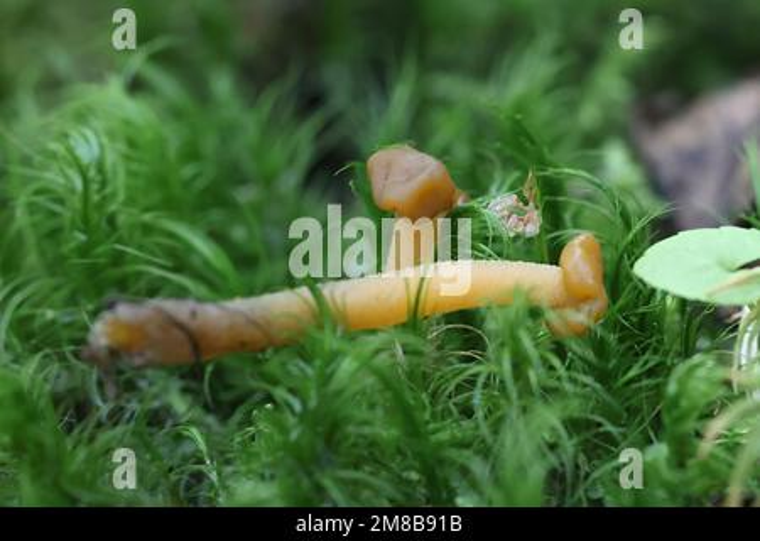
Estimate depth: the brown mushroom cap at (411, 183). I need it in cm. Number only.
15.6
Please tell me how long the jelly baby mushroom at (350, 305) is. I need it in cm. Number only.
4.8
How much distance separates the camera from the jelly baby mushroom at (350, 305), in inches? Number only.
5.8
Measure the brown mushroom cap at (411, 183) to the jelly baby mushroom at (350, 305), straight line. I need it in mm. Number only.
16
